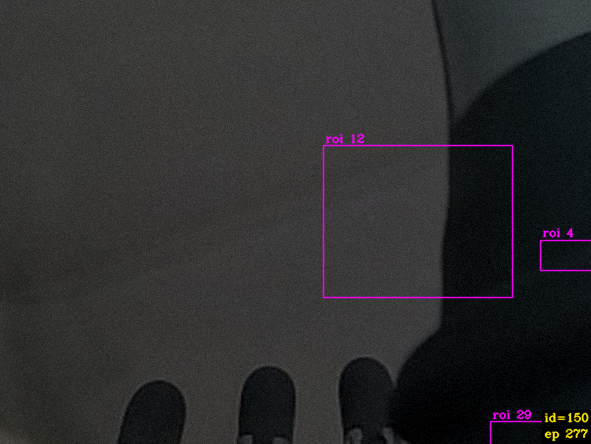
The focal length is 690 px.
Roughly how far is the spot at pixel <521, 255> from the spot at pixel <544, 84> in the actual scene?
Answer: About 1.9 cm.
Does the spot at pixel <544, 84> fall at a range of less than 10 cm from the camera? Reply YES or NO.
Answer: YES
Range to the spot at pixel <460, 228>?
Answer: 7.2 cm or so.
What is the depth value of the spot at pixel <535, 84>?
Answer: About 7.2 cm.
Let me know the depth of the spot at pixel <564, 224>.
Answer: Somewhere near 6.2 cm.
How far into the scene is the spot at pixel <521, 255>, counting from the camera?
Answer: I'd estimate 6.4 cm.
